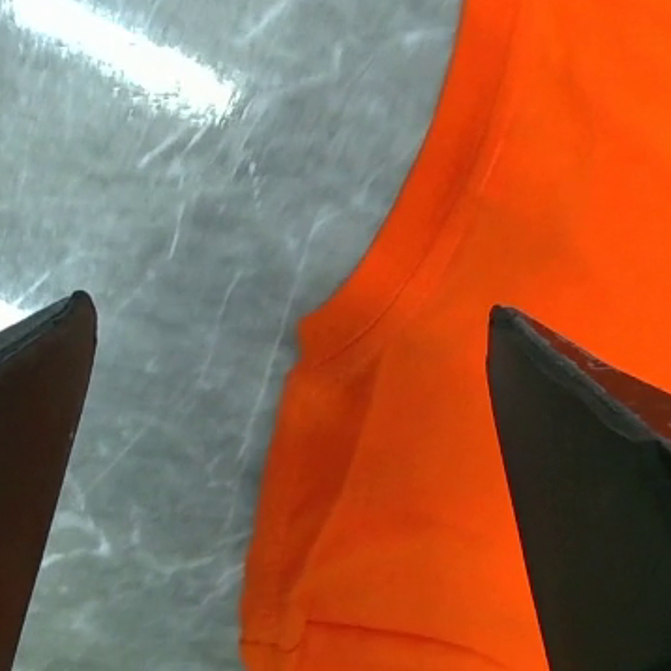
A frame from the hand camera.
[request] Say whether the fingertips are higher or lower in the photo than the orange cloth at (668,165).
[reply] lower
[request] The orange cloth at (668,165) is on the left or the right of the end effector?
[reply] right
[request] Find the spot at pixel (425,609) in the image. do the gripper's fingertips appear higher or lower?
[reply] higher
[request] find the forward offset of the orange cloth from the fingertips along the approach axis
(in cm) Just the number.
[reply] 12.7
